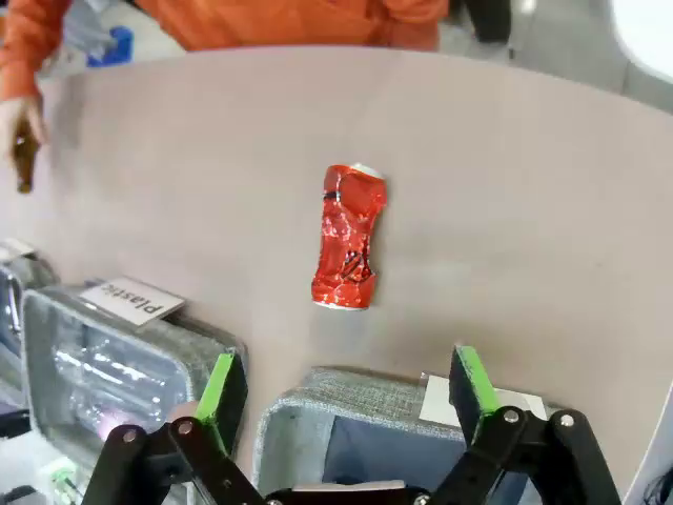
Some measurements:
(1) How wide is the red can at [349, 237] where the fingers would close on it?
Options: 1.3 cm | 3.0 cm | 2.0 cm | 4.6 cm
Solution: 4.6 cm
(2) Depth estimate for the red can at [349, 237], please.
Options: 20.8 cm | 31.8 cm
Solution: 31.8 cm
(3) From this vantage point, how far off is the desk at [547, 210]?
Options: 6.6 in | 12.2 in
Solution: 12.2 in
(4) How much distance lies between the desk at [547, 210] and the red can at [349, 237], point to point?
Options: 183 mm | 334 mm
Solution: 183 mm
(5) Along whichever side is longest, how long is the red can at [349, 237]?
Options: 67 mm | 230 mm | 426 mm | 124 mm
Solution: 124 mm
